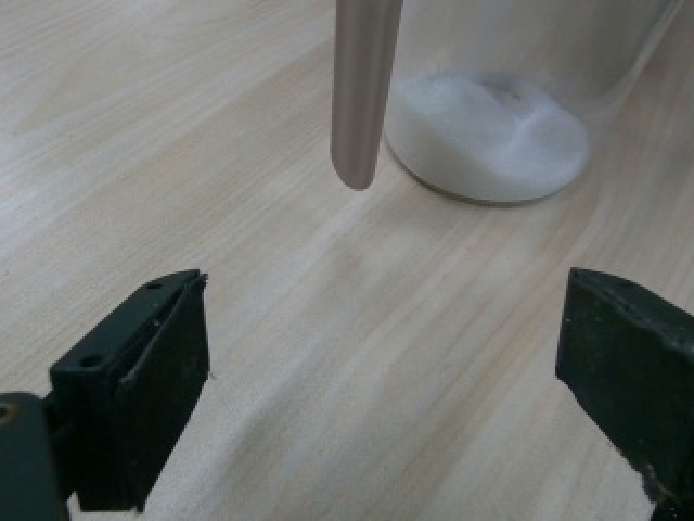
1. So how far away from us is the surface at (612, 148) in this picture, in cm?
About 18.8 cm from the camera.
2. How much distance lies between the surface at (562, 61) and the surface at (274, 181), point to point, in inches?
They're about 4.0 in apart.
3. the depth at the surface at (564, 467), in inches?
I'd say 4.7 in.
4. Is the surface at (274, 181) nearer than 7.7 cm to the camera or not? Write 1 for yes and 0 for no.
0
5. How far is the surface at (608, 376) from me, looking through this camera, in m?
The camera is 0.079 m from the surface at (608, 376).
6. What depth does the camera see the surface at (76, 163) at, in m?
It's 0.178 m away.
